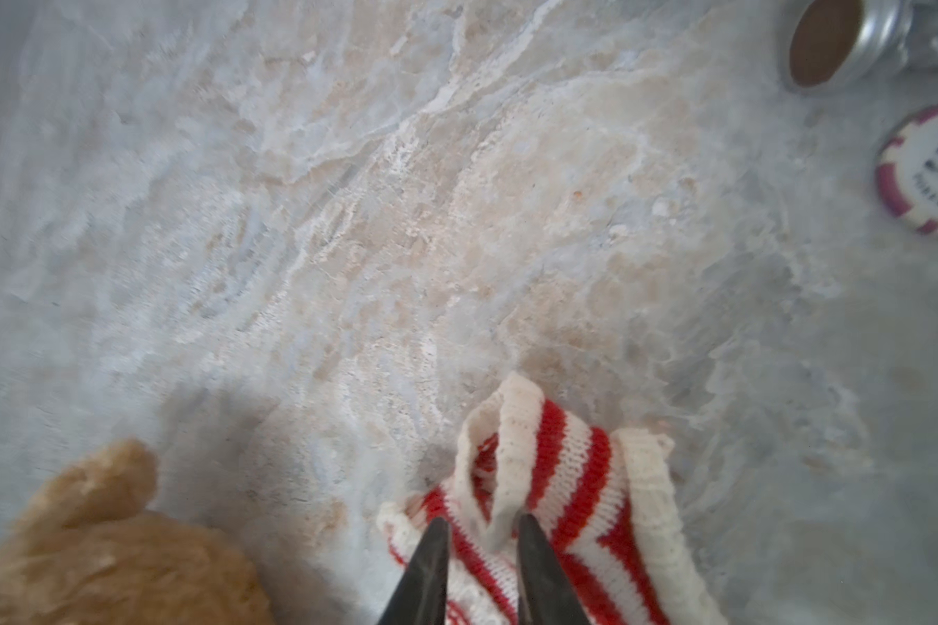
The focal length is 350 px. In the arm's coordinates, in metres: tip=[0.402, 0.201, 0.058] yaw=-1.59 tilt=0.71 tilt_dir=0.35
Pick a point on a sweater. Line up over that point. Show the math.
Sweater: pixel (568, 475)
Where the gripper would land: (478, 531)
Offset right in the picture ≈ 0.025 m
Offset up in the picture ≈ 0.013 m
Picture right, in the arm's axes = (cos(yaw), sin(yaw)) = (cos(-1.59), sin(-1.59)) = (-0.019, -1.000)
Picture up, in the arm's axes = (-sin(yaw), cos(yaw)) = (1.000, -0.019)
Move = offset right × picture right + offset up × picture up = 0.025 × (-0.019, -1.000) + 0.013 × (1.000, -0.019) = (0.013, -0.025) m
New position = tip + move = (0.402, 0.201) + (0.013, -0.025) = (0.415, 0.176) m
Length of the move = √(0.013² + (-0.025)²) = 0.028 m
Already lined up (within 0.02 m)? 0.028 ≥ 0.02, so no
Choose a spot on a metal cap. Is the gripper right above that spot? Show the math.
Metal cap: pixel (828, 43)
Where the gripper would land: (478, 531)
Offset right in the picture ≈ 0.107 m
Offset up in the picture ≈ 0.133 m
Picture right, in the arm's axes = (cos(yaw), sin(yaw)) = (cos(-1.59), sin(-1.59)) = (-0.019, -1.000)
Picture up, in the arm's axes = (-sin(yaw), cos(yaw)) = (1.000, -0.019)
Move = offset right × picture right + offset up × picture up = 0.107 × (-0.019, -1.000) + 0.133 × (1.000, -0.019) = (0.131, -0.110) m
New position = tip + move = (0.402, 0.201) + (0.131, -0.110) = (0.533, 0.091) m
Length of the move = √(0.131² + (-0.110)²) = 0.171 m
Lined up (within 0.02 m)? 0.171 ≥ 0.02, so no
